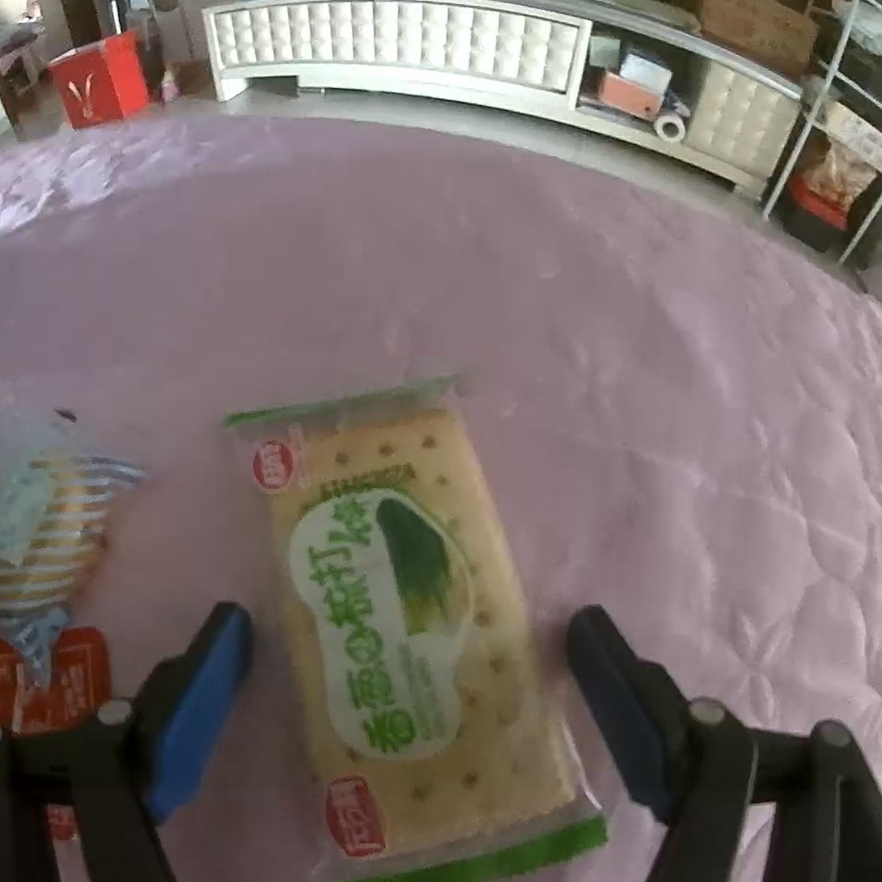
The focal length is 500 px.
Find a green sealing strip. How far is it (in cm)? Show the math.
Position in the image: (440, 383)
Edge pixels: (222, 424), (455, 382)
Span in the image = √((455 − 222)² + (424 − 382)²) = 237 px
Actual span ≈ 7.2 cm
Distance from the camera = focal length × actual span / span in the image = 500 × 7.2 / 237 = 15.2 cm
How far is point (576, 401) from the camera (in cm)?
14.4
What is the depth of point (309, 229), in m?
0.18
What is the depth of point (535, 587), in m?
0.12
